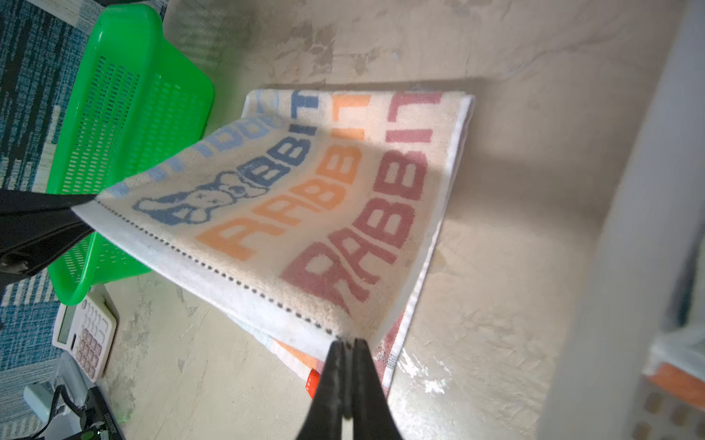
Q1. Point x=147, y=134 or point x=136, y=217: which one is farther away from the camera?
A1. point x=147, y=134

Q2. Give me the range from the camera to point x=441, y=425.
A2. about 18.4 centimetres

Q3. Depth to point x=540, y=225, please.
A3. about 16.7 centimetres

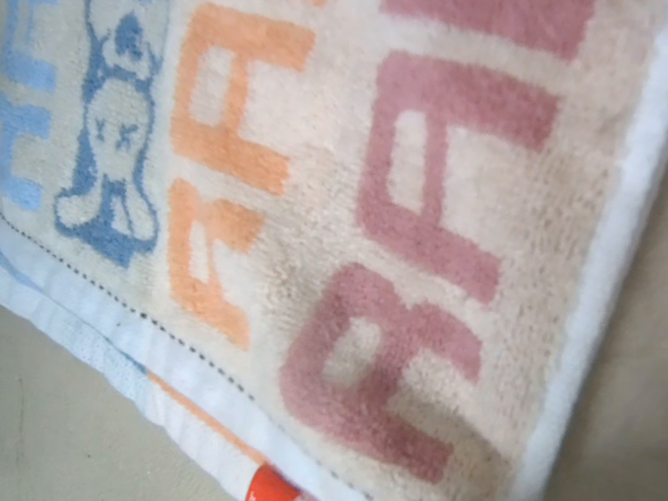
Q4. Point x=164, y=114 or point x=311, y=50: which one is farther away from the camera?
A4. point x=164, y=114

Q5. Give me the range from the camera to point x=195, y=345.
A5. about 15.5 centimetres

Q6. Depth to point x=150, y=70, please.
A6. about 16.6 centimetres

